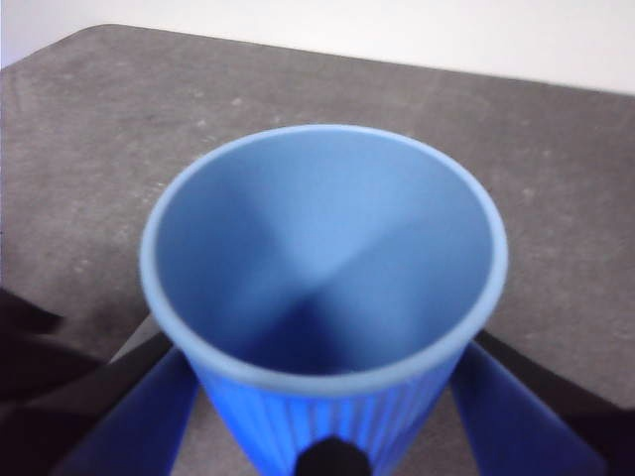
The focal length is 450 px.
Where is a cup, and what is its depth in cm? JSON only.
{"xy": [324, 262], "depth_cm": 14.3}
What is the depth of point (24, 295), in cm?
40.2
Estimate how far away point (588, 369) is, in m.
0.334
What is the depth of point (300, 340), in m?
0.160
